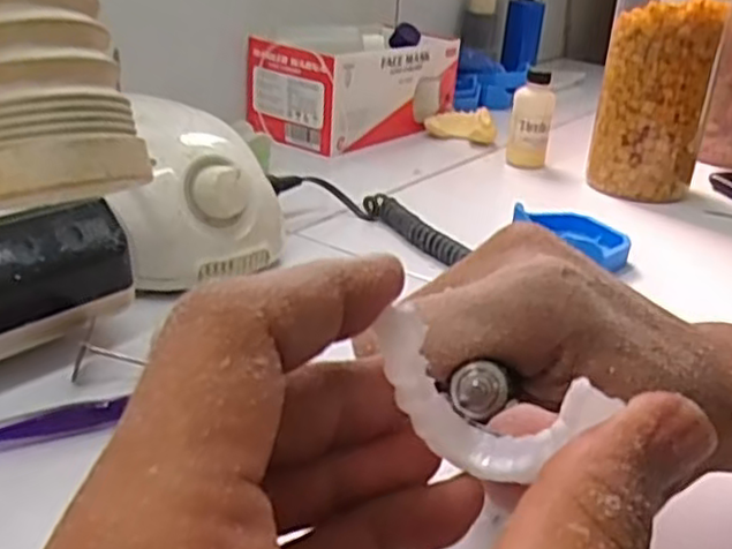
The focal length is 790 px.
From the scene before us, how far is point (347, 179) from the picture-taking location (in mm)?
700

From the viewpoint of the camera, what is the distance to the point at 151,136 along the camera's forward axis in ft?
1.46

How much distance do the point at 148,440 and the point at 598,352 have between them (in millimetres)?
135

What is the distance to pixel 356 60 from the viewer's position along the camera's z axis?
68.0cm

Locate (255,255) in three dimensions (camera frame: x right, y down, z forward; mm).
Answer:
(-62, -11, 452)

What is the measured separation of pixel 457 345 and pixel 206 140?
30.8 cm

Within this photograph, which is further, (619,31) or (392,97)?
(392,97)

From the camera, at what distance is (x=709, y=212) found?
0.63m

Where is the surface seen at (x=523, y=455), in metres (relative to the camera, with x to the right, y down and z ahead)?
(0.033, 0.037, 0.162)

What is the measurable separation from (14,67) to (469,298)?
156 mm

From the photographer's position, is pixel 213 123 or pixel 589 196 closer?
pixel 213 123

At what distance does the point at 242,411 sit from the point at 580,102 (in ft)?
3.47

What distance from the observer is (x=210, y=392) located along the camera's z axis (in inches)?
4.73

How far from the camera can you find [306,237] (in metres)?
0.53

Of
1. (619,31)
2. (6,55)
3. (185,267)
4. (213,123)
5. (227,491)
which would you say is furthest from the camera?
(619,31)

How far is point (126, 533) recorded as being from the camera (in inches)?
4.07

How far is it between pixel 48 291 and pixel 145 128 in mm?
128

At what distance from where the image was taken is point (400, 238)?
1.762ft

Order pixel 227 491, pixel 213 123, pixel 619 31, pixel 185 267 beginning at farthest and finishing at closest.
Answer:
pixel 619 31 → pixel 213 123 → pixel 185 267 → pixel 227 491

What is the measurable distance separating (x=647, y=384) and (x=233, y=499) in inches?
5.38

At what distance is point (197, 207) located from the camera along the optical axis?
433 millimetres

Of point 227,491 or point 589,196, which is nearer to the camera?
point 227,491

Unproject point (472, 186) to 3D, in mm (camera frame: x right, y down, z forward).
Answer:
(92, -77, 686)
